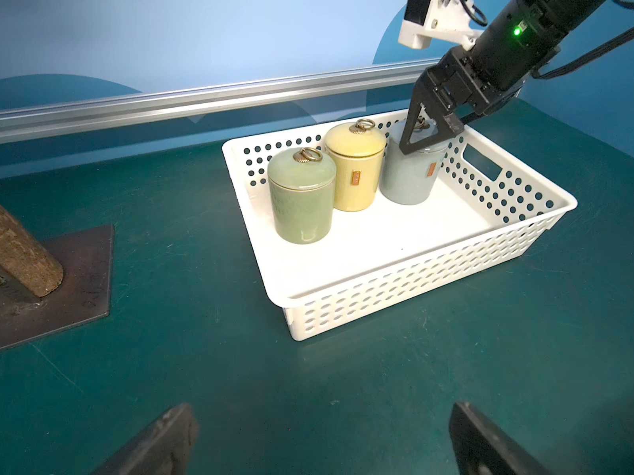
What width must the gripper clear to close on the green canister at (300, 170), in centimetres? Answer in JSON. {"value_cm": 7.2}
